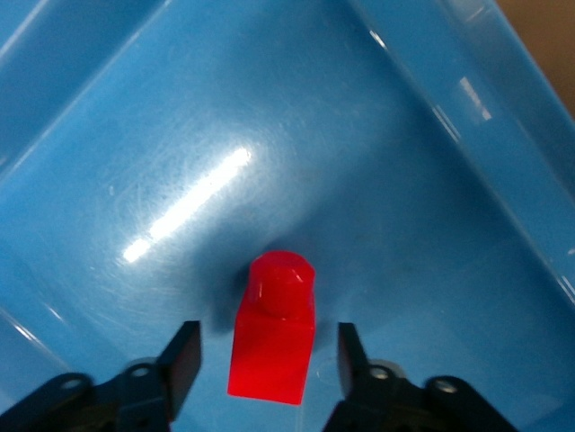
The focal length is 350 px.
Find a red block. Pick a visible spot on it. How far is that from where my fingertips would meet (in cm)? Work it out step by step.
Where the fingertips would meet: pixel (268, 351), depth ≈ 16.4 cm
Red block: pixel (272, 334), depth ≈ 13.5 cm
Ahead = object depth - fingertip depth = 13.5 - 16.4 = -2.9 cm
Right of the fingertips ≈ 0.3 cm
Down from the fingertips ≈ -1.8 cm
Distance = √(ahead² + right² + down²) = √((-2.9)² + 0.3² + (-1.8)²) = 3.4 cm
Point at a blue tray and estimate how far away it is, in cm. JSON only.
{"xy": [404, 136], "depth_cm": 14.4}
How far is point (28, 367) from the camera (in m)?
0.173
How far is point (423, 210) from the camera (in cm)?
15.2
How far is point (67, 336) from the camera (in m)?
0.176
